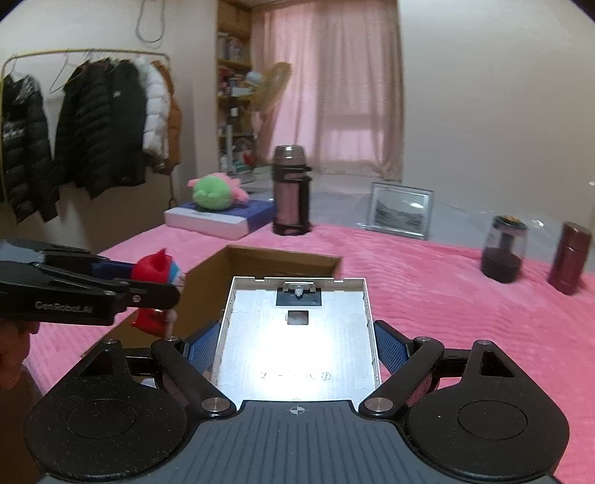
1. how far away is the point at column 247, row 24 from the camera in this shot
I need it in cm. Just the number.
198.0
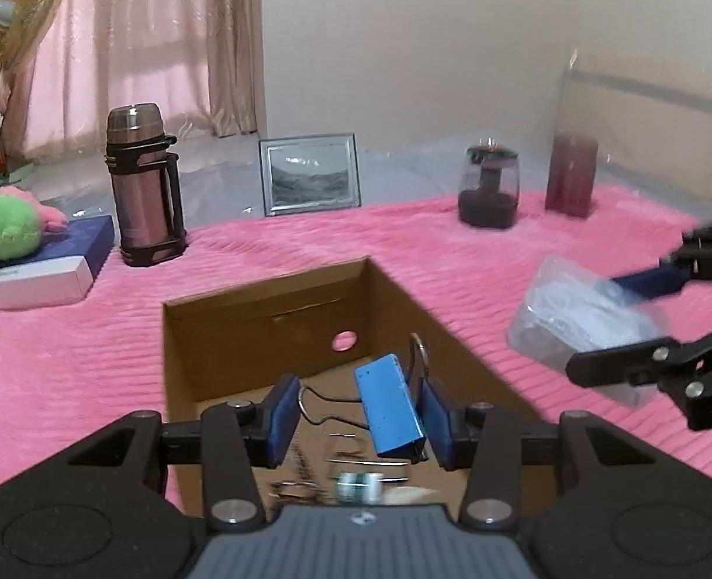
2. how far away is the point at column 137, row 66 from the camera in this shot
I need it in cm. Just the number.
174.2
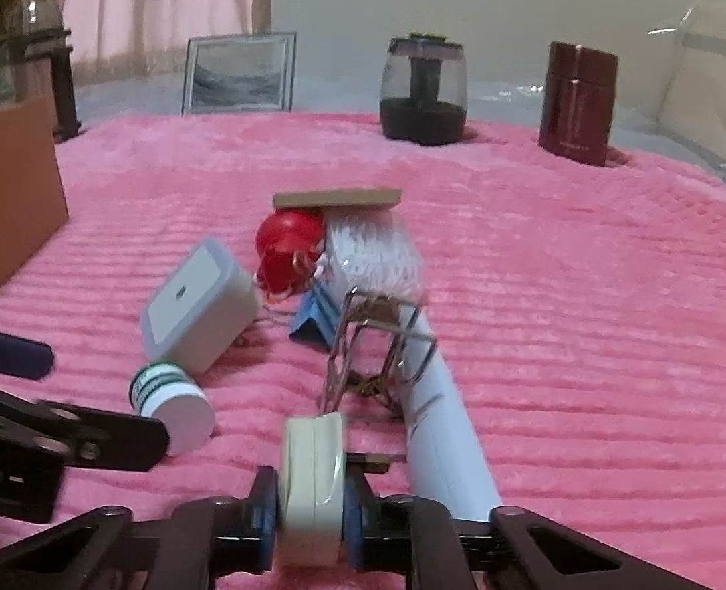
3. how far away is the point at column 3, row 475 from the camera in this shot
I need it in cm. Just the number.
8.4
